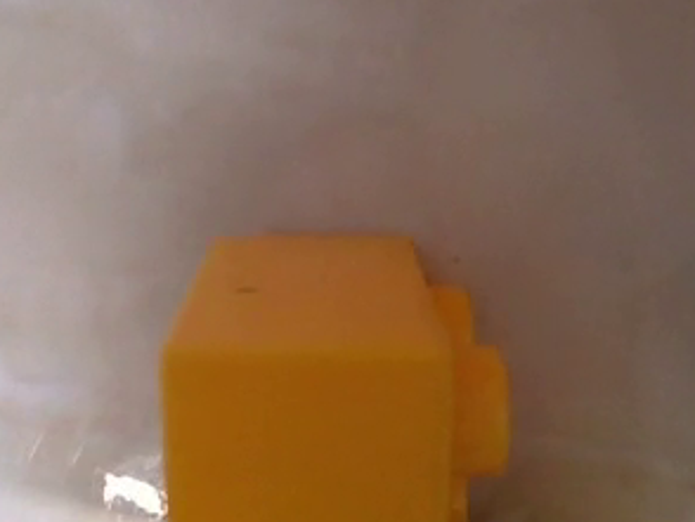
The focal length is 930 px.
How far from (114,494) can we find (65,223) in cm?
3.1

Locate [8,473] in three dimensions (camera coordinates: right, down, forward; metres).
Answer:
(-0.039, 0.024, 0.106)

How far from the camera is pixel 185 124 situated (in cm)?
9.2

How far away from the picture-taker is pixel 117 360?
10.0 centimetres

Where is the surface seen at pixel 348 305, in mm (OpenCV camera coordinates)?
(0, 3, 72)

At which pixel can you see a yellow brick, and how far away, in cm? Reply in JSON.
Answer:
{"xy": [303, 457], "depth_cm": 6.5}

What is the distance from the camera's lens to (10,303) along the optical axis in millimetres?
101

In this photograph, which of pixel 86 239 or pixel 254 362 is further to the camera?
pixel 86 239

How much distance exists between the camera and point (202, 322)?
6.9cm

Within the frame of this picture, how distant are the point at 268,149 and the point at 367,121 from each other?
10 mm

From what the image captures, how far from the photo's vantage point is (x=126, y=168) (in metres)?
0.094

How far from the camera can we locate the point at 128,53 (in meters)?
0.091

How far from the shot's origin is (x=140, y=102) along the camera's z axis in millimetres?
92

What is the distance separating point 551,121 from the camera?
0.282 ft

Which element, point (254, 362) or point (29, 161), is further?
point (29, 161)
